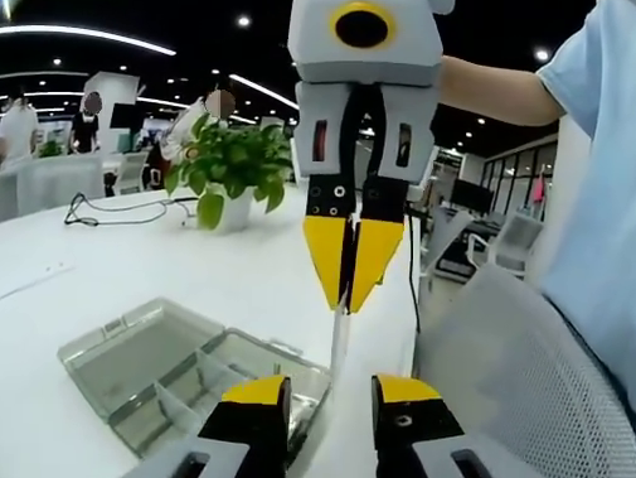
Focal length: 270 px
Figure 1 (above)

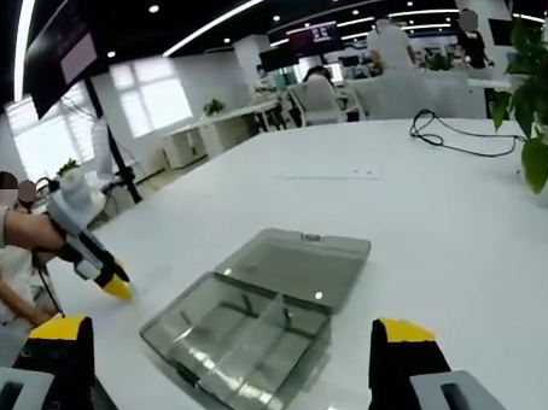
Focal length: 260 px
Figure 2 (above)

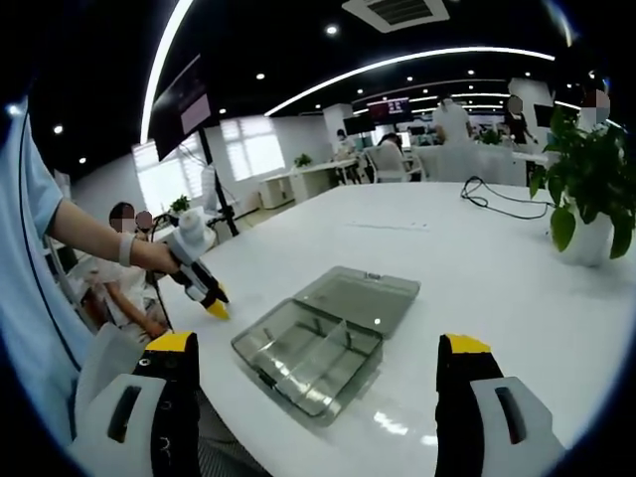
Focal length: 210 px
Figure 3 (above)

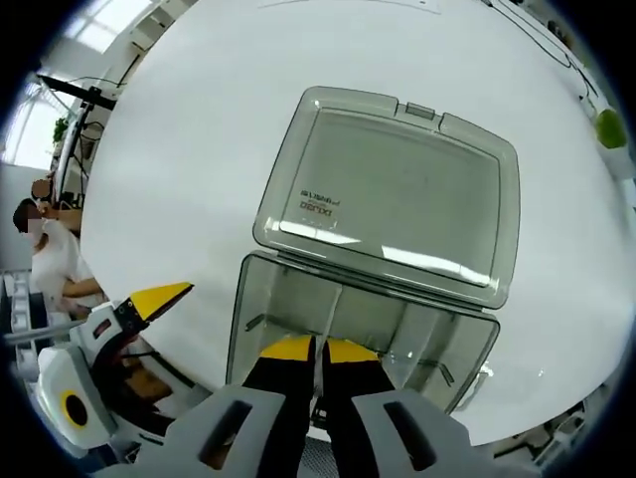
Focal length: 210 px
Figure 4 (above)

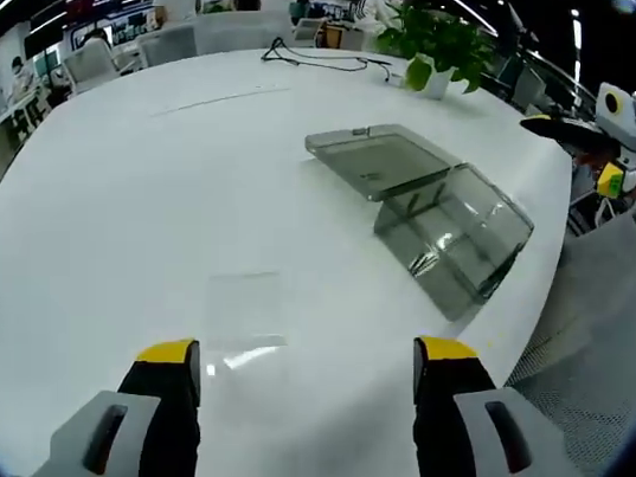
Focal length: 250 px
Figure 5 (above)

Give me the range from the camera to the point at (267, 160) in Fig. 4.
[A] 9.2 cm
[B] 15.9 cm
B
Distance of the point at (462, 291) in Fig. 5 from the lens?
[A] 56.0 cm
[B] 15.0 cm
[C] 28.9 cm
B
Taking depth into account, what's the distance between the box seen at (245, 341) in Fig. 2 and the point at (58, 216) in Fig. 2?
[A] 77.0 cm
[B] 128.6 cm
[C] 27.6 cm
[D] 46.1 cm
C
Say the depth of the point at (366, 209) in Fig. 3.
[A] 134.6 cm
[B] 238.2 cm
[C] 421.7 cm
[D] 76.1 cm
D
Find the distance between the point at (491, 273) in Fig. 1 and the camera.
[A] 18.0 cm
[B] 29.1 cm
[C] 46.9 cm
B
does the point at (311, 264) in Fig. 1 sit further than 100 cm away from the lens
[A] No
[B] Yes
A
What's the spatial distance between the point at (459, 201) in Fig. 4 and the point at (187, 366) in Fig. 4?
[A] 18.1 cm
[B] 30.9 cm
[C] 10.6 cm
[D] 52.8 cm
B
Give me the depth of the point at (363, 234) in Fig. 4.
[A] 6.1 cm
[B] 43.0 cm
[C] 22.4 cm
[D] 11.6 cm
D
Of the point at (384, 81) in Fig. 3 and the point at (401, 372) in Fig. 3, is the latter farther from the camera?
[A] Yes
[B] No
B
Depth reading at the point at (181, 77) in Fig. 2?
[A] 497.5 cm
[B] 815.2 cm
A
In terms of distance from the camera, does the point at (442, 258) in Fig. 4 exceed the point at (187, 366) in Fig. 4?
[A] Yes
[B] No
B
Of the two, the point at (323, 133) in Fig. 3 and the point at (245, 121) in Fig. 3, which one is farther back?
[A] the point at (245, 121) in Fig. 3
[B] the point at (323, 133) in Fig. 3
B
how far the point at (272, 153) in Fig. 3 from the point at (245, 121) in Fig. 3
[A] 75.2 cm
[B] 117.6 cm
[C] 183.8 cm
B
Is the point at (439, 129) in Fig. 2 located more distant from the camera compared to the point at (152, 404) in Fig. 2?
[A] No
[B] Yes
B
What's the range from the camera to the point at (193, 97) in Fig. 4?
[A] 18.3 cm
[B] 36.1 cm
A
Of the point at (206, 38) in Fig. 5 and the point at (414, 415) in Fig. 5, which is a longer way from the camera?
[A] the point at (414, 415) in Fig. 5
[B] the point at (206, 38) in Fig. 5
B
